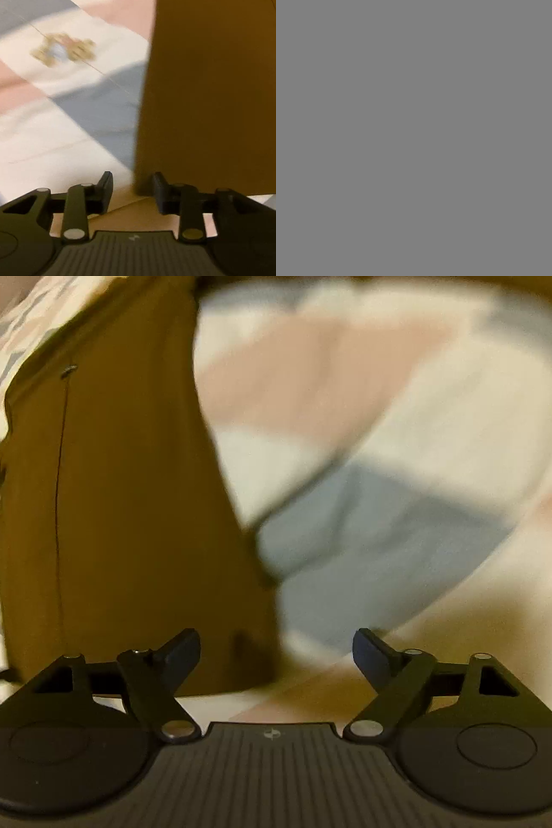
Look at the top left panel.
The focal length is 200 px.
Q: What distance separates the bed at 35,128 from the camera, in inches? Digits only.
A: 7.6
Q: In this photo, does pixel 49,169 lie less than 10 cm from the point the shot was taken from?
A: no
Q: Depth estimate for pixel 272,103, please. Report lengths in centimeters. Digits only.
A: 20.9
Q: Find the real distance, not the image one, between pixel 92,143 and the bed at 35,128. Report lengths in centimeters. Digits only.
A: 6.5
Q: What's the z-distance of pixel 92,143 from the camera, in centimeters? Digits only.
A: 19.7
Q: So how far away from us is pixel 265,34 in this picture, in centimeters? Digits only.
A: 22.0
